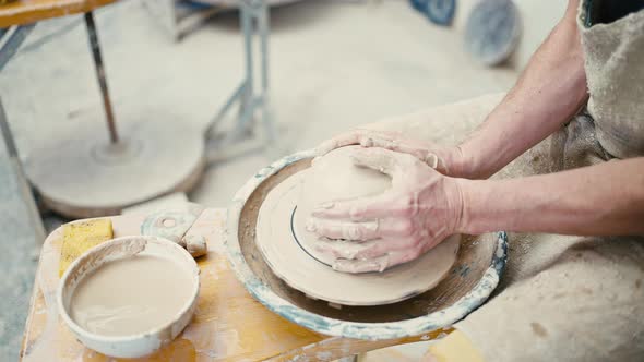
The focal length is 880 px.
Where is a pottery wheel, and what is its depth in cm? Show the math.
Position in the image: (330, 278)
Opposite edges: (255, 230), (428, 289)
Size in the image = √((428 - 255)² + (289 - 230)²) = 183 px
Actual size ≈ 29.4 cm
Depth = focal length · actual size / size in the image = 880 · 29.4 / 183 = 141.4 cm
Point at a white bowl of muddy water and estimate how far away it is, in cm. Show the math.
Position in the image: (129, 296)
Opposite edges: (62, 316), (198, 274)
Size in the image = √((198 - 62)² + (316 - 274)²) = 142 px
Actual size ≈ 22.0 cm
Depth = focal length · actual size / size in the image = 880 · 22.0 / 142 = 136.3 cm
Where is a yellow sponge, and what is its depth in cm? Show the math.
Position in the image: (82, 239)
Opposite edges: (60, 256), (109, 219)
Size in the image = √((109 - 60)² + (256 - 219)²) = 61 px
Actual size ≈ 10.9 cm
Depth = focal length · actual size / size in the image = 880 · 10.9 / 61 = 157.2 cm
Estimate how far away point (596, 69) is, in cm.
144.4
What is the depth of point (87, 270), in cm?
139.0
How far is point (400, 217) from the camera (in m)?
1.34
